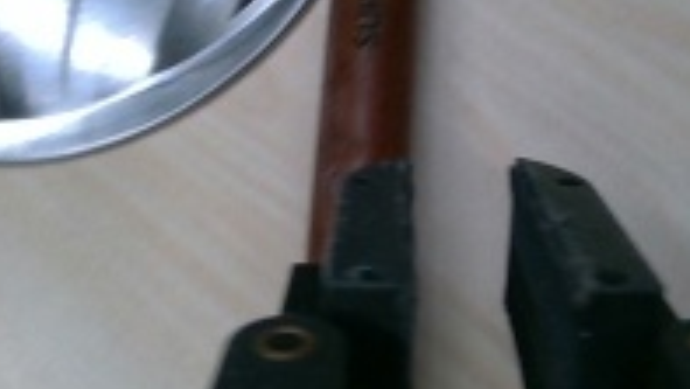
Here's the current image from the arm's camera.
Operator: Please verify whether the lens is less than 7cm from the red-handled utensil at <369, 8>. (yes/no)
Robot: no
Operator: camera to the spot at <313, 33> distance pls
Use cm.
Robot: 16.8cm
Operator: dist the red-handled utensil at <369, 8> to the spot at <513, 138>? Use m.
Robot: 0.039m
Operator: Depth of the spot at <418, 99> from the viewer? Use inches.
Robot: 6.2in
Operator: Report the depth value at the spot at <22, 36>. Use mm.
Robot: 178mm
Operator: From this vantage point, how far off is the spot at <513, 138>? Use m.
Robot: 0.152m
